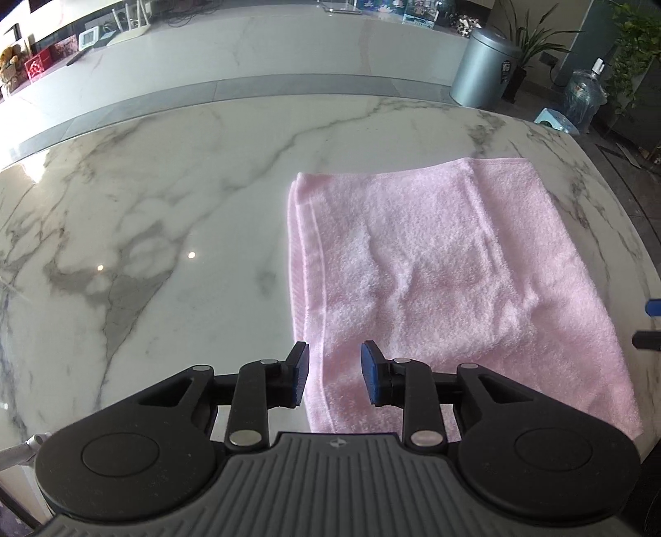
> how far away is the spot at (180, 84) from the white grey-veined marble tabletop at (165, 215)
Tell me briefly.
About 1160 mm.
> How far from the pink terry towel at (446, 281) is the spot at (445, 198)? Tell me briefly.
81 mm
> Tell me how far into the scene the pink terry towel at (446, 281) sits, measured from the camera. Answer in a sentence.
It's roughly 212 mm from the lens.
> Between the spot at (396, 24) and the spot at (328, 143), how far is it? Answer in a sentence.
The distance is about 1115 mm.
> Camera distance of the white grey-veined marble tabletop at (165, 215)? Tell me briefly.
Looks like 232 mm.
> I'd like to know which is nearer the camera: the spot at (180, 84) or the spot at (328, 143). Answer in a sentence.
I'd say the spot at (328, 143).
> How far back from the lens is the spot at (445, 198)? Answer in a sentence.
The spot at (445, 198) sits about 248 mm away.
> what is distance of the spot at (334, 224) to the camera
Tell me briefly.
Roughly 233 mm from the viewpoint.
